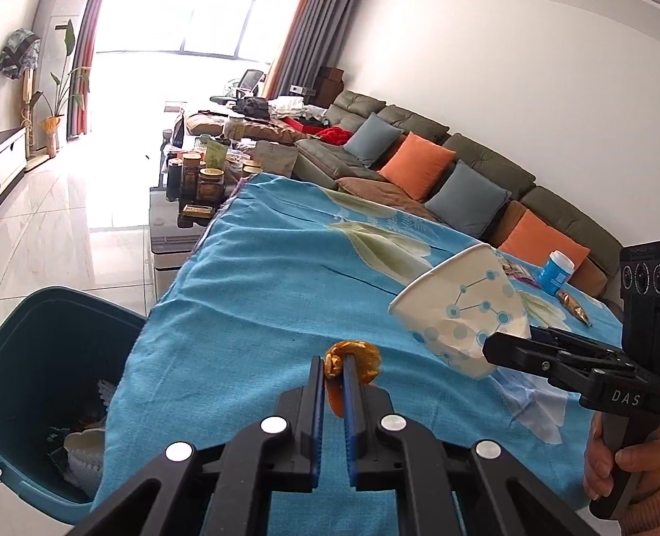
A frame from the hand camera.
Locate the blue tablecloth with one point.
[253, 313]
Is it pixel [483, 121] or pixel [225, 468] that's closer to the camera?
The closer one is pixel [225, 468].
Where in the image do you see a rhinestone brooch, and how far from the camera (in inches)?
I don't see a rhinestone brooch.
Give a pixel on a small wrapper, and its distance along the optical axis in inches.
[576, 308], 17.7 inches
